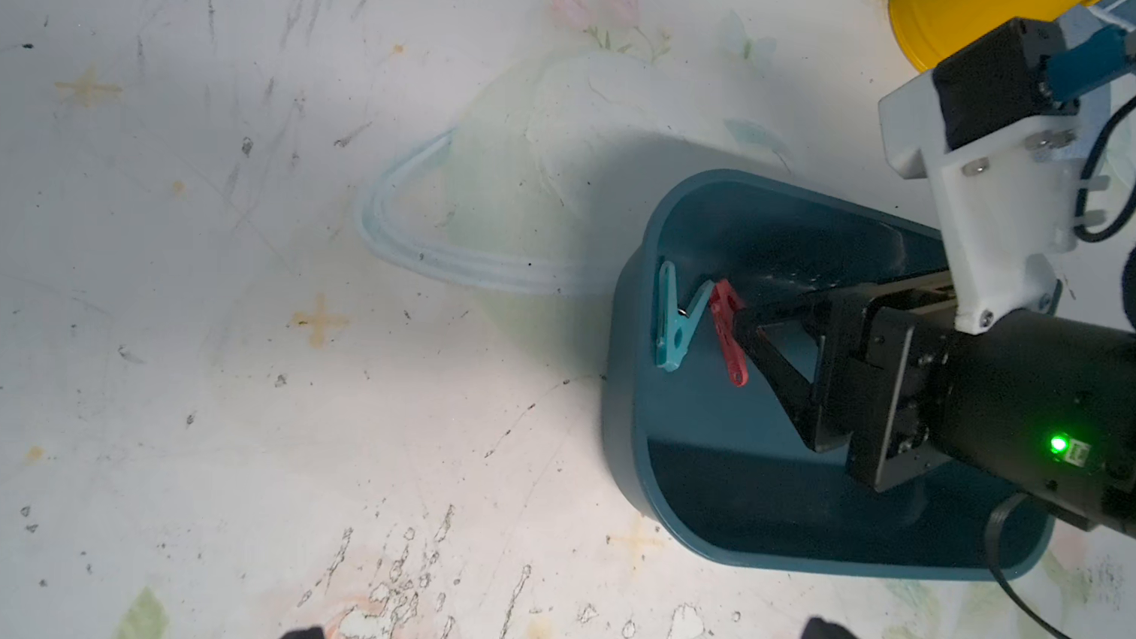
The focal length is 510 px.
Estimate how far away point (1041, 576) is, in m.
0.343
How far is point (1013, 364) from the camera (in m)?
0.154
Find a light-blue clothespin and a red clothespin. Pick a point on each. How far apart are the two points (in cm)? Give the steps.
Light-blue clothespin: pixel (675, 323), depth ≈ 26.1 cm
Red clothespin: pixel (725, 301), depth ≈ 28.4 cm
Difference across the image ≈ 3.5 cm
Depth difference = 28.4 − 26.1 = 2.3 cm
Straight-line distance = √(difference across the image² + depth difference²) = √(3.5² + 2.3²) = 4.2 cm
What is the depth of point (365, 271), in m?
0.244
